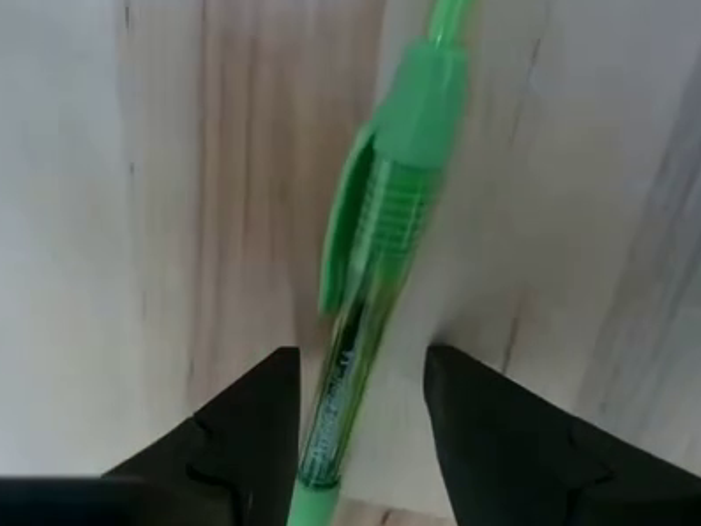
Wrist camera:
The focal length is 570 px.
### Can you tell how far the green pen at 385,216 is from the camera? Round it.
9 centimeters

### Distance of pixel 532,299 relative to the green pen at 385,216? Round it.
3 centimeters

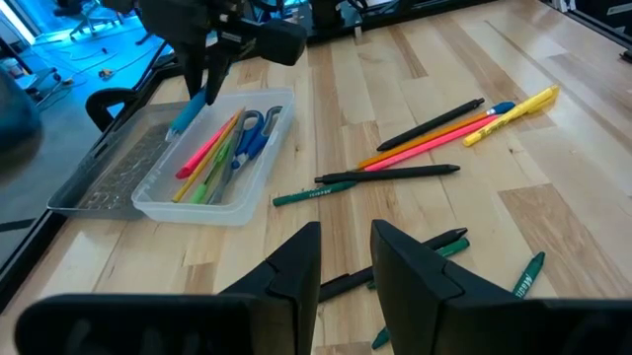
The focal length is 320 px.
### Can you tell how far the supply box at 258,177 is from the camera? Round it.
33 centimeters

### Distance of the black pen at 389,175 relative to the supply box at 258,177? Round it.
13 centimeters

